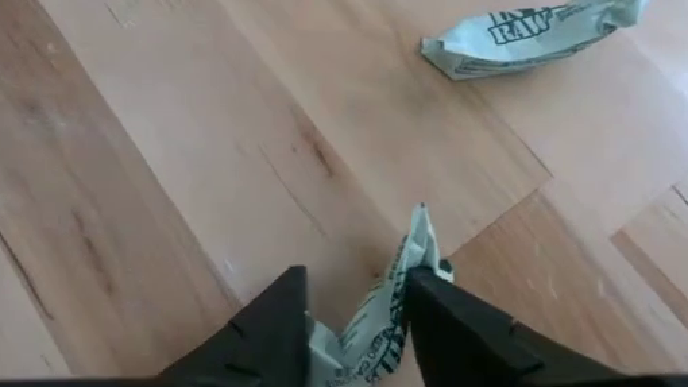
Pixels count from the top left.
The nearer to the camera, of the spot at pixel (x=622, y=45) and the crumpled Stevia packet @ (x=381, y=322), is the crumpled Stevia packet @ (x=381, y=322).
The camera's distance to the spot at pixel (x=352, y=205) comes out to 0.117m.
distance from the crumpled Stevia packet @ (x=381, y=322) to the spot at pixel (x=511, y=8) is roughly 0.098m
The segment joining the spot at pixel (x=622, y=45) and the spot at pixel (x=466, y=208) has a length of 0.067m.
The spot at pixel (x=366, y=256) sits 0.113m from the camera.
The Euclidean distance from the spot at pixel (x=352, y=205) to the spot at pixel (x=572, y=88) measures 0.069m.
